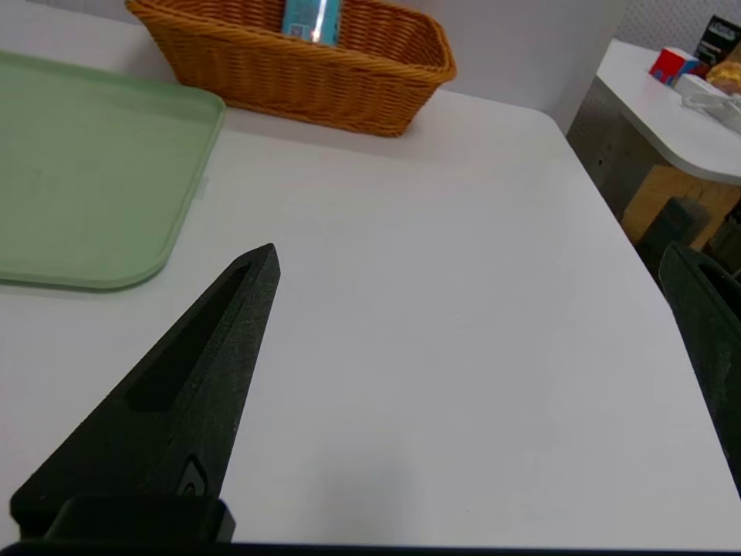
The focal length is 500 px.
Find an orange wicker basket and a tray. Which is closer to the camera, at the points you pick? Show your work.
Orange wicker basket: at (356, 87), depth ≈ 47.0 cm
Tray: at (69, 145), depth ≈ 37.7 cm
Comparison: 37.7 < 47.0
Closer: tray
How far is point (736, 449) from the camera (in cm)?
8.6
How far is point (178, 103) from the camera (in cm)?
45.9
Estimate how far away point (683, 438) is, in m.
0.327
